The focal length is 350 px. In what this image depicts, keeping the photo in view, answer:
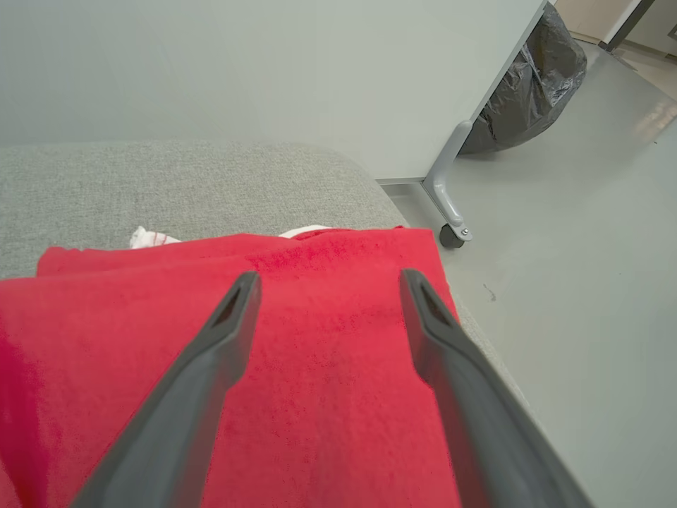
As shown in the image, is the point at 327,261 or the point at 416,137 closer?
the point at 327,261

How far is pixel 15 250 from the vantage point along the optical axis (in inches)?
7.27

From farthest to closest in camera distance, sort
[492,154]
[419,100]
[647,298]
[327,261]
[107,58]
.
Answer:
[492,154] > [647,298] > [419,100] > [107,58] > [327,261]

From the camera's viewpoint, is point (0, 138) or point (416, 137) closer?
point (0, 138)

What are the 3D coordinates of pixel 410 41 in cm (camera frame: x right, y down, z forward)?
(12.1, -35.8, 58.9)

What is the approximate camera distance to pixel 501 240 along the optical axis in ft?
3.30

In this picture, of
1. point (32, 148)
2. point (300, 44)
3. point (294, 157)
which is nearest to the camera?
point (32, 148)

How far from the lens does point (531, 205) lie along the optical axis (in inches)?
45.47

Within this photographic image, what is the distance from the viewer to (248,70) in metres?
0.52

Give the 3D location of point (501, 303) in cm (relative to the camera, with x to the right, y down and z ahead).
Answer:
(39.4, 12.0, 86.5)

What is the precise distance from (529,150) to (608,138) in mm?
378

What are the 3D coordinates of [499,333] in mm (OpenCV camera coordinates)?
(354, 175, 788)

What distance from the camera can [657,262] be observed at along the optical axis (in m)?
1.03

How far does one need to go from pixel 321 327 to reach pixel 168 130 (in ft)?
1.68

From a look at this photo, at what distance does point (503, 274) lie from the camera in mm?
928

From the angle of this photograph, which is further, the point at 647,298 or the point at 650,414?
the point at 647,298

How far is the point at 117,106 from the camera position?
476 millimetres

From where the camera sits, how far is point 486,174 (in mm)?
1194

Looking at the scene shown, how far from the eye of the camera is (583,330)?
0.89 m

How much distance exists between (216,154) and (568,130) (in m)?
1.65

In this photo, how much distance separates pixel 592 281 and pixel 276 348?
3.720 ft

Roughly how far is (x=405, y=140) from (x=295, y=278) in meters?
0.67

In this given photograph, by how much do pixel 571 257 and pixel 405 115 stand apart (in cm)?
70.0
